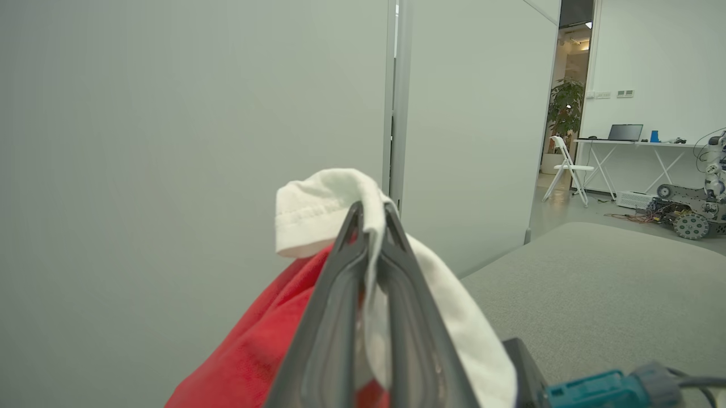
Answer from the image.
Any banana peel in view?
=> no
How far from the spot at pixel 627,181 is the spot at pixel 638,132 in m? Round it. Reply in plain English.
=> As the crow flies, the spot at pixel 638,132 to the spot at pixel 627,181 is 0.6 metres.
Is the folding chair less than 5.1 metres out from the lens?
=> yes
